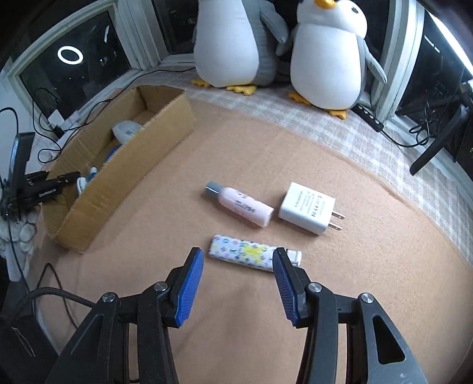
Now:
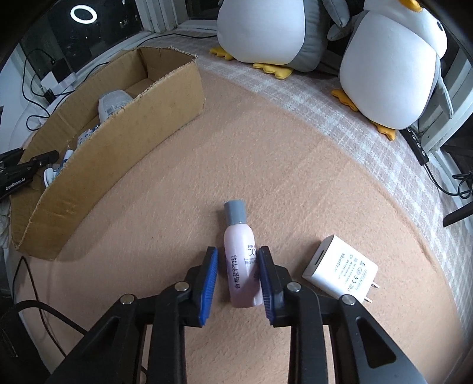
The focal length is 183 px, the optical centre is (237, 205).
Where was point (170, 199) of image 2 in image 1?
[180, 185]
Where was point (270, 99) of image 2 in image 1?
[242, 111]
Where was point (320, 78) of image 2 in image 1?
[279, 87]
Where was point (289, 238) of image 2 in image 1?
[264, 194]
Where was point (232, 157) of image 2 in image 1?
[219, 153]
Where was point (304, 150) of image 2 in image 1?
[268, 139]
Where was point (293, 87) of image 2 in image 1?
[258, 99]
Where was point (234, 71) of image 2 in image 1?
[213, 95]
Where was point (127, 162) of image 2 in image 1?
[146, 166]
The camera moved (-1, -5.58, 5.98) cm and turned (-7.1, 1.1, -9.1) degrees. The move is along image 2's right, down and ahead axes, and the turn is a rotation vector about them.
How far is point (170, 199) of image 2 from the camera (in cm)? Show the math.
Same point in image 1: (180, 185)
Lens distortion: small
Without the rotation = (180, 185) rotated by (7.1, -1.1, 9.1) degrees = (181, 152)
Shift in y = 152 - 199 = -47 px
Pixels from centre = 152 - 205 = -53 px
Depth = (focal length * move down - pixels from centre * move ahead) / shift = (183 * (-5.58) - (-53) * 5.98) / (-47) = (-1021.14 - (-316.94)) / (-47) = -704.2 / (-47) = 15.0 cm
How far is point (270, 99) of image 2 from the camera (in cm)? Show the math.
Same point in image 1: (242, 111)
Lens distortion: too large to triangulate
Estimated depth: about 18.5 cm
